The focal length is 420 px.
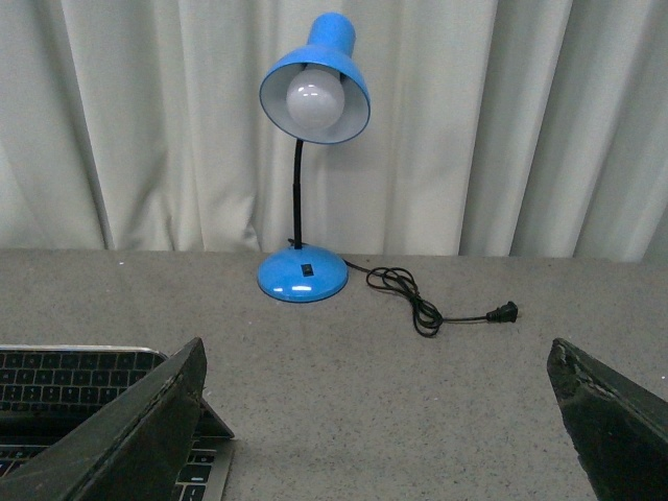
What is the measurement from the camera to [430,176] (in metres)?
0.640

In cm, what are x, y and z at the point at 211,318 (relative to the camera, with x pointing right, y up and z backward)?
(-16.5, -8.4, -55.6)

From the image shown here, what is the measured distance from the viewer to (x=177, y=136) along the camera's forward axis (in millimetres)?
639

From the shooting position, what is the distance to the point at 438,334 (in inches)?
20.75

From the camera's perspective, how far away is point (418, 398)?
0.439 m

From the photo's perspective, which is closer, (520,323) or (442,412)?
(442,412)

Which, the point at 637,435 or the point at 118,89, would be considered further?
the point at 118,89

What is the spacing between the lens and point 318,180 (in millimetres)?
634

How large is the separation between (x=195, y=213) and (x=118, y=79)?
221 millimetres

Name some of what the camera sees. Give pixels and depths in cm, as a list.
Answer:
- blue desk lamp (315, 98): 39.9 cm

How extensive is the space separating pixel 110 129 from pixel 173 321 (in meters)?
0.297

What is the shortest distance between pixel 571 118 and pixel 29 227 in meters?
0.877

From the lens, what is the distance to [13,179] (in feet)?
2.092

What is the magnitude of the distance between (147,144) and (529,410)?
2.062 ft

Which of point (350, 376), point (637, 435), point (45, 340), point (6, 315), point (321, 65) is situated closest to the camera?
point (637, 435)

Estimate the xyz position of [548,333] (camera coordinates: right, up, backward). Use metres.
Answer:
(0.274, -0.100, -0.530)

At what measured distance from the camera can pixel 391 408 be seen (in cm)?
42.7

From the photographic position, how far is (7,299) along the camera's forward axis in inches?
23.36
